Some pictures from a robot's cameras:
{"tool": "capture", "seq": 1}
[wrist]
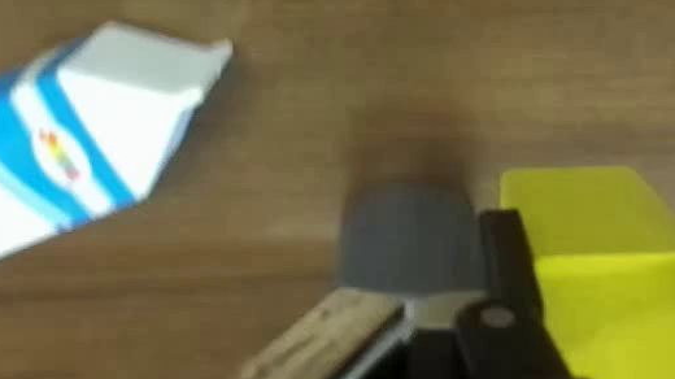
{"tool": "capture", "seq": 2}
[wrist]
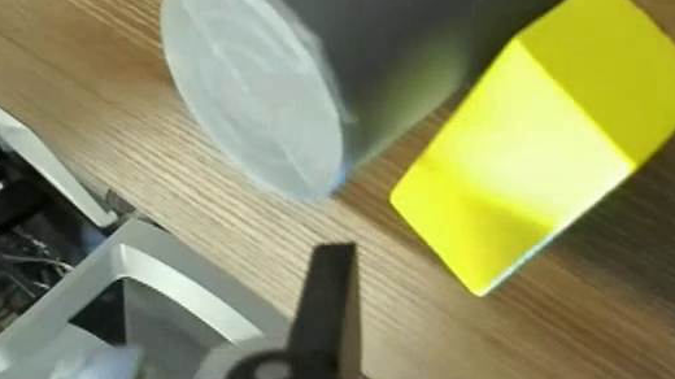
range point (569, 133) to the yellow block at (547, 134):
0.5 centimetres
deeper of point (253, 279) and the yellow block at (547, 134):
point (253, 279)
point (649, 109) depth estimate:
15.5 centimetres
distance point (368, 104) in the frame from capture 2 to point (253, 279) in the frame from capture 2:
18.5 centimetres
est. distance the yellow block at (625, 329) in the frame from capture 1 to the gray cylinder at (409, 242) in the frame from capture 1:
11.6 centimetres
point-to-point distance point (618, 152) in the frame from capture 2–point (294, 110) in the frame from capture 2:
5.2 centimetres
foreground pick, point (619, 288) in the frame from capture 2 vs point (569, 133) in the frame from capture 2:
point (569, 133) in the frame from capture 2
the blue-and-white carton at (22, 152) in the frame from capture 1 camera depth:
24.7 centimetres
